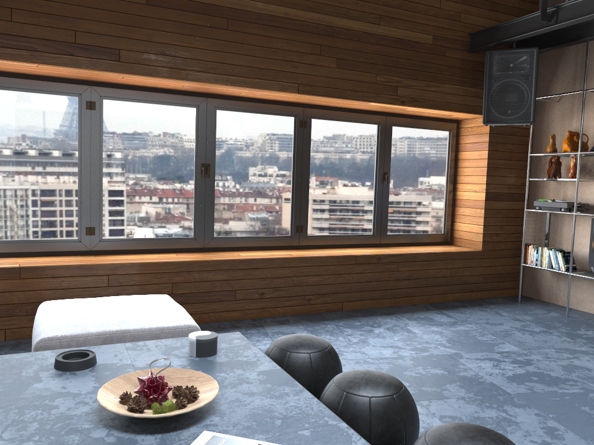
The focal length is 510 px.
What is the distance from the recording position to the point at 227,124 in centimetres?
469

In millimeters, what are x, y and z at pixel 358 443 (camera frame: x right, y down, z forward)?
(184, 663, 1535)

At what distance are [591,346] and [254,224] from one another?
299 centimetres

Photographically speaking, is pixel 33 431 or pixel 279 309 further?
pixel 279 309

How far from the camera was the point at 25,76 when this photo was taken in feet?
13.0

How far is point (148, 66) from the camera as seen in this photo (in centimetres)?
390

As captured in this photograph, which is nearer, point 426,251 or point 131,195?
point 131,195

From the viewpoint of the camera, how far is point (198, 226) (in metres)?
4.64

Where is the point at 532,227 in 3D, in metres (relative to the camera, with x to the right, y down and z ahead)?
(2.61, 0.07, 5.72)

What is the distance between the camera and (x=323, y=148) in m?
5.13

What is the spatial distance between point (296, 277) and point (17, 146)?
2.50 metres

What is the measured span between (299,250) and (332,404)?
10.4 ft

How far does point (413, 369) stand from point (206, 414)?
6.61ft

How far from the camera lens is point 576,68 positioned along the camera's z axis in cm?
522

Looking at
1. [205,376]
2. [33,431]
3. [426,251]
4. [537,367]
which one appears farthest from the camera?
[426,251]

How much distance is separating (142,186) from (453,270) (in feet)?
10.5

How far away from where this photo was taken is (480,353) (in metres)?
3.73

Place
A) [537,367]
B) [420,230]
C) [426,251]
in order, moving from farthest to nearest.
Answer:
1. [420,230]
2. [426,251]
3. [537,367]

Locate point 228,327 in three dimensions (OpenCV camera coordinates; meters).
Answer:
(-0.56, 0.86, 4.17)

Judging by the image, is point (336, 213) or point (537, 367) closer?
point (537, 367)

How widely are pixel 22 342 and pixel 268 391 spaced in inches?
99.9

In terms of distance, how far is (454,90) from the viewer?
517 cm

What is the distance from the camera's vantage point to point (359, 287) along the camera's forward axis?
4892 millimetres
